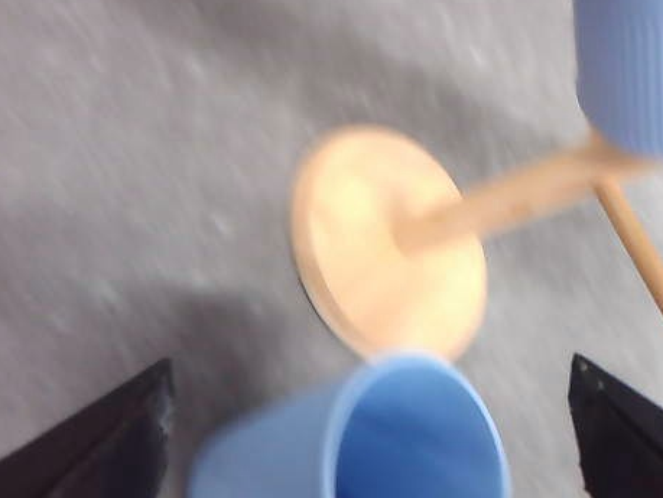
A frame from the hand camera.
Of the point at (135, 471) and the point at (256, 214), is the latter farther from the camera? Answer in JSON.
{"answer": true}
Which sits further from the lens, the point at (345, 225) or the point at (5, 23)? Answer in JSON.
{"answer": "point at (345, 225)"}
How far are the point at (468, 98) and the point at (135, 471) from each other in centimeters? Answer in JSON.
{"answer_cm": 45.1}
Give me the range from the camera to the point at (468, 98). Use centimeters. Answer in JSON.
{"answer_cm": 50.7}
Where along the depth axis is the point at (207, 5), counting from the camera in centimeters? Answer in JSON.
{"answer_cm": 36.6}
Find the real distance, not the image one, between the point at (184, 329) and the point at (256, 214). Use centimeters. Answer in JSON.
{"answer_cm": 7.4}
